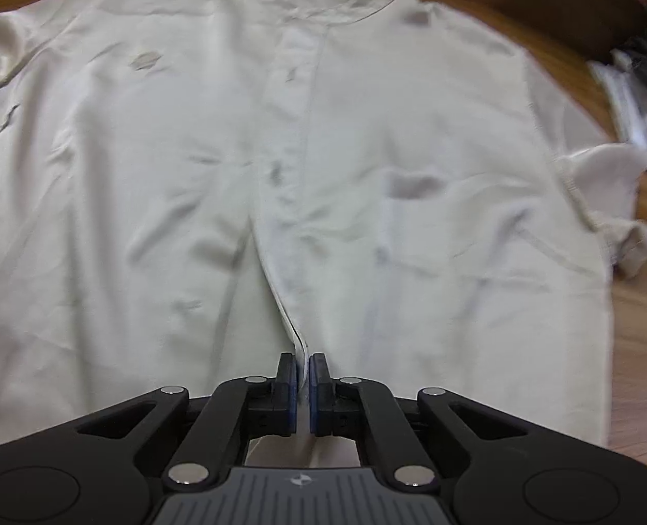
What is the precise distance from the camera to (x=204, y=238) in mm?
204

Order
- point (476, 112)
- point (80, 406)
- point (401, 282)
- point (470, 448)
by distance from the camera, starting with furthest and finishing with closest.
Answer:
1. point (476, 112)
2. point (401, 282)
3. point (80, 406)
4. point (470, 448)

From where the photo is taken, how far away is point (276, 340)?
7.43 inches

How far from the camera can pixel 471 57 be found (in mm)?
329

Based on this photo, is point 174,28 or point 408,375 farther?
point 174,28

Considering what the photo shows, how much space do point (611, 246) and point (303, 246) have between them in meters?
0.24

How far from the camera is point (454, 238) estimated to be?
232mm

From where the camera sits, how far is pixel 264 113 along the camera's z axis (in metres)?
0.25

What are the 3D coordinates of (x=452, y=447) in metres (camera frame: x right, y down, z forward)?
(0.026, 0.036, 0.067)

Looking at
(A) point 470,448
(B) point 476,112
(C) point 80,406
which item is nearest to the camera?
(A) point 470,448

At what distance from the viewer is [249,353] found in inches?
7.24

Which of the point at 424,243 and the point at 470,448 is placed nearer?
the point at 470,448

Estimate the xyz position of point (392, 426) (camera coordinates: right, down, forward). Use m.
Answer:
(0.014, 0.032, 0.071)

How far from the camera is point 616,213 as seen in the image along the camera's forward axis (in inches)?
10.99

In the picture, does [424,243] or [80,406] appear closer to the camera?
[80,406]

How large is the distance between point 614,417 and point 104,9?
56.3 centimetres

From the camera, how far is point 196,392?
0.17 metres

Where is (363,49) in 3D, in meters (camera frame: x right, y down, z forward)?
(0.037, -0.182, 0.300)

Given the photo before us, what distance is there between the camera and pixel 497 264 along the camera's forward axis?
23.0cm

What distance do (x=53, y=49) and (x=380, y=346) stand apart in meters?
0.36

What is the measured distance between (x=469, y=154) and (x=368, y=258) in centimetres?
12.5

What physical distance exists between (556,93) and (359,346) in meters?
0.34

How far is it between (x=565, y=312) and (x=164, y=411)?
0.817ft
